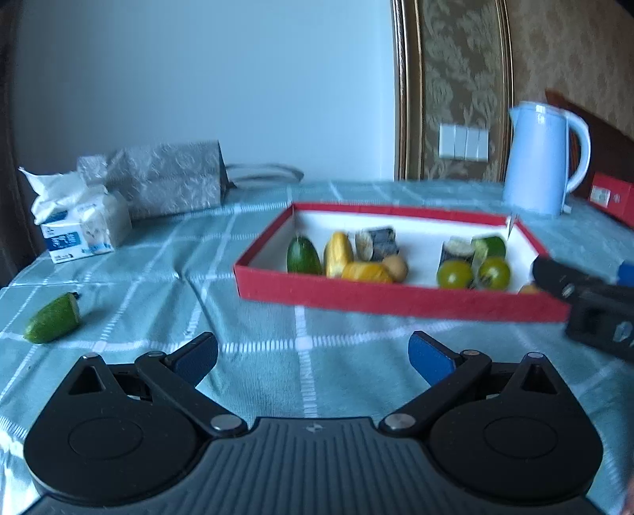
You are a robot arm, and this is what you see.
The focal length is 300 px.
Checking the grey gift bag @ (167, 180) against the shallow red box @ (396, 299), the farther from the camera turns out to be the grey gift bag.
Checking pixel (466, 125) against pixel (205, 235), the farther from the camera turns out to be pixel (466, 125).
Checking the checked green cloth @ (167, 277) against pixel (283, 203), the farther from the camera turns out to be pixel (283, 203).
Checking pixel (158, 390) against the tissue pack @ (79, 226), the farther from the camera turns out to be the tissue pack @ (79, 226).
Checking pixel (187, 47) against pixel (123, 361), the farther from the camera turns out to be pixel (187, 47).
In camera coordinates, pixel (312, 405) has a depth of 6 inches.
